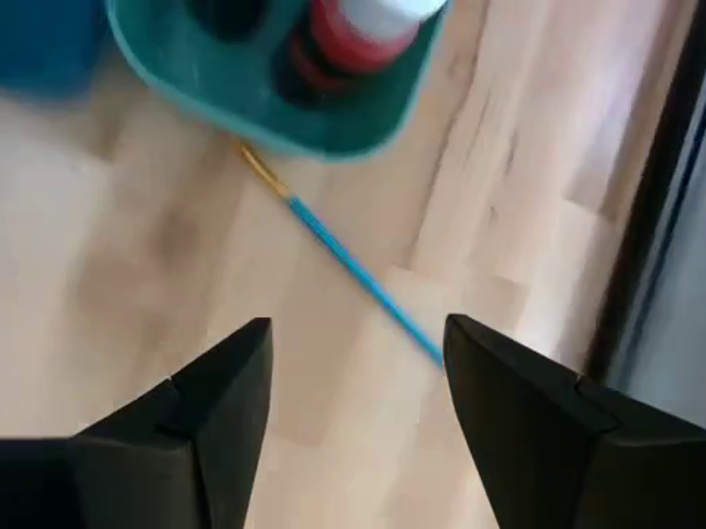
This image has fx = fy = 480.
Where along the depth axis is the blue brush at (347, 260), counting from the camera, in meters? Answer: About 0.234 m.
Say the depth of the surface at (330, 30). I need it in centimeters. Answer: It's about 14.8 cm away.
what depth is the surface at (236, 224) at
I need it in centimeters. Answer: Estimated at 21.6 cm.
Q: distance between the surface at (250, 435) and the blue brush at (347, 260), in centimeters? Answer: Close to 15.3 cm.
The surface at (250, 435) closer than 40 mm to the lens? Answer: nope
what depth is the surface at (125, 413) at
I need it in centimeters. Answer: The depth is 6.3 cm.
